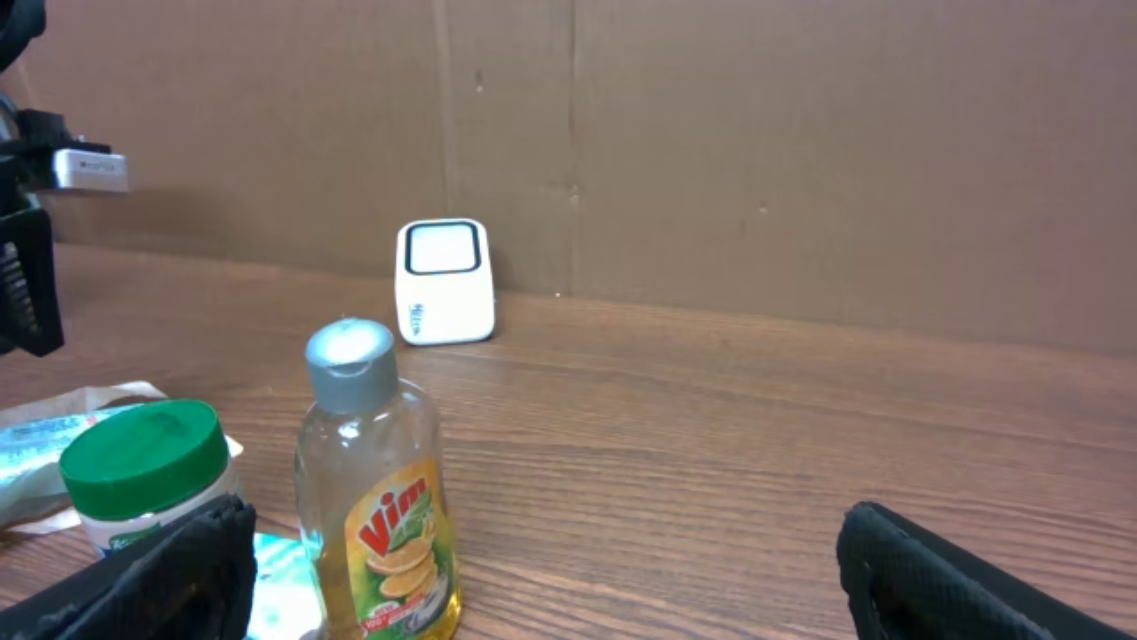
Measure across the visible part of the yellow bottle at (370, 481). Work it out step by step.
Real size: about 5.6 cm
Edge pixels: (297, 491), (442, 472)
Apparent size = sqrt((442 - 297)^2 + (491 - 472)^2) = 146 px
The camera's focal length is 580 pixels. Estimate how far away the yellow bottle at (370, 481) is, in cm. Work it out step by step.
Depth = focal length * real size / apparent size = 580 * 5.6 / 146 = 22.2 cm
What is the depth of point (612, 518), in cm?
35.1
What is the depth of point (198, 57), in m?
0.667
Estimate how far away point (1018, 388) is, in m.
0.484
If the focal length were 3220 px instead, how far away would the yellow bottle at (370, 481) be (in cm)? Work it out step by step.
Depth = focal length * real size / apparent size = 3220 * 5.6 / 146 = 123.5 cm
